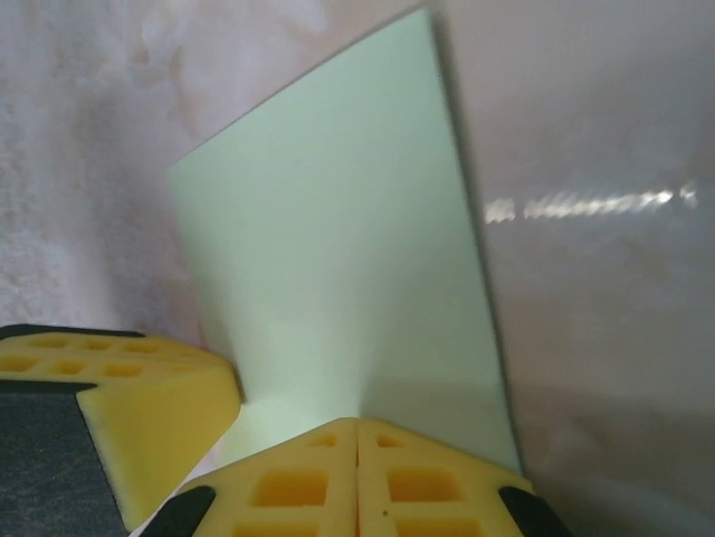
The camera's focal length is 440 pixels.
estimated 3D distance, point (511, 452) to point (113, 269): 0.160 m
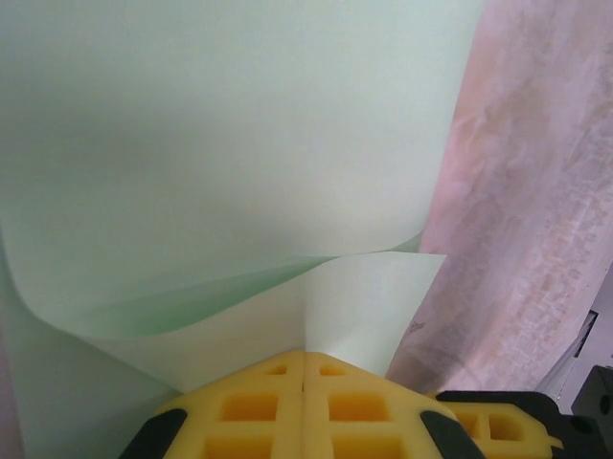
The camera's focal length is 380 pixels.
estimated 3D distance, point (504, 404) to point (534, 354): 0.255 m
